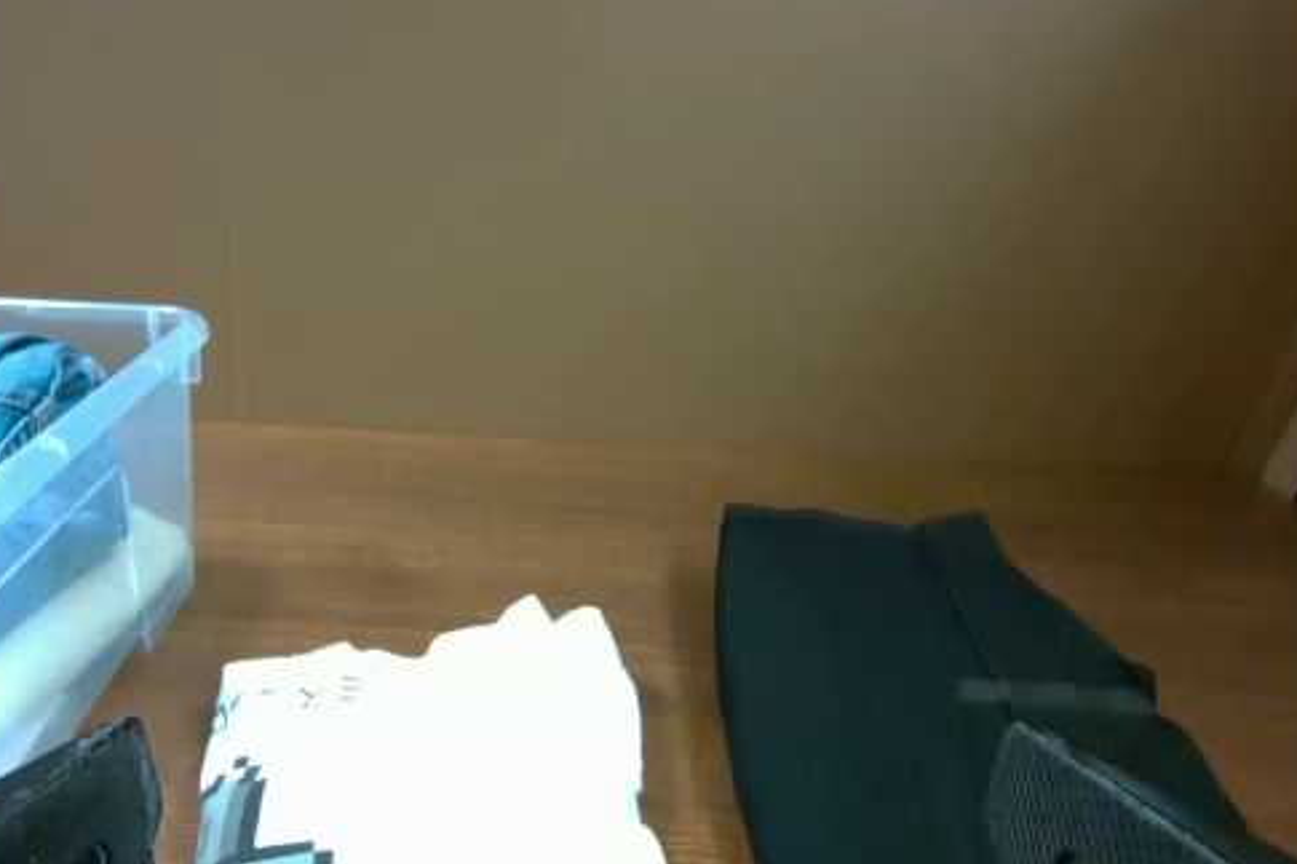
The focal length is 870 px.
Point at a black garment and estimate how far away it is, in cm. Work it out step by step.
Pixel: (899, 648)
Opposite edges: (725, 720), (1153, 701)
Size in the image = √((1153 - 725)² + (720 - 701)²) = 428 px
True size ≈ 16.7 cm
Distance from the camera = focal length × true size / size in the image = 870 × 16.7 / 428 = 33.9 cm
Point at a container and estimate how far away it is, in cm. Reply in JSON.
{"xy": [44, 579], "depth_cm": 29.4}
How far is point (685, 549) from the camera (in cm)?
50.4
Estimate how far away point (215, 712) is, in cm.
34.0
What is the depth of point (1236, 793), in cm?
35.8
